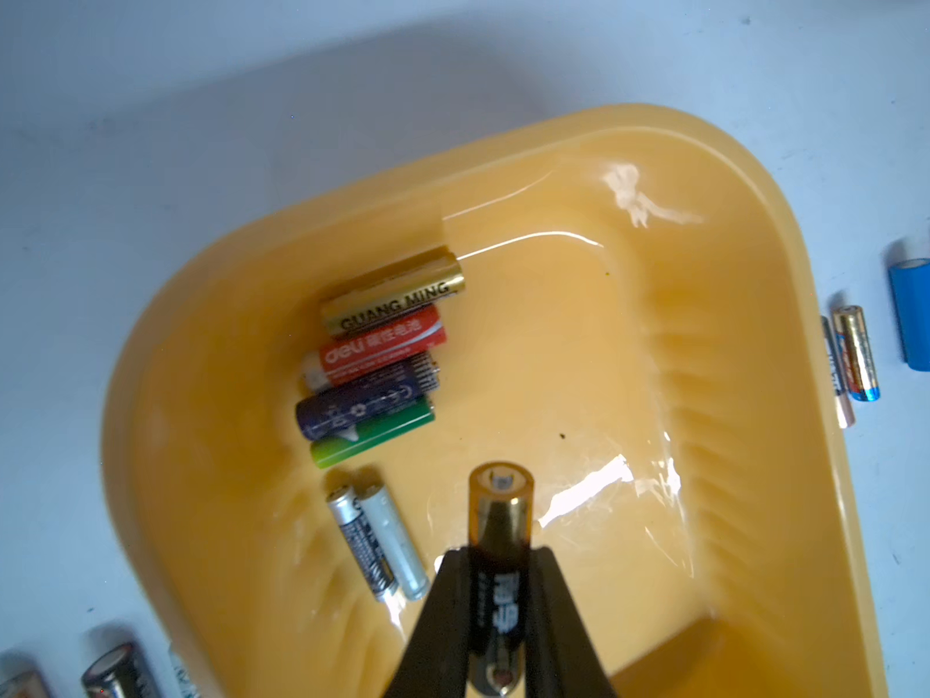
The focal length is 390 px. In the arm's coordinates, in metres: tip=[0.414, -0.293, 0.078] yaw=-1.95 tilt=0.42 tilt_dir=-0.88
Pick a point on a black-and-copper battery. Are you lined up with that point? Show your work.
Black-and-copper battery: at (500, 506)
Where the gripper would land: (501, 564)
Offset right in the image: about -0.003 m
Offset up in the image: about 0.022 m
Image right, in the arm's axes = (cos(yaw), sin(yaw)) = (cos(-1.95), sin(-1.95)) = (-0.370, -0.929)
Image up, in the arm's axes = (-sin(yaw), cos(yaw)) = (0.929, -0.370)
Move = offset right * image right + offset up * image up = -0.003 * (-0.370, -0.929) + 0.022 * (0.929, -0.370) = (0.022, -0.005) m
Target = tip + move = (0.414, -0.293) + (0.022, -0.005) = (0.436, -0.298) m
Length of the move = sqrt(0.022^2 + (-0.005)^2) = 0.023 m
Lined up (within 0.02 m)? 0.023 >= 0.02, so no
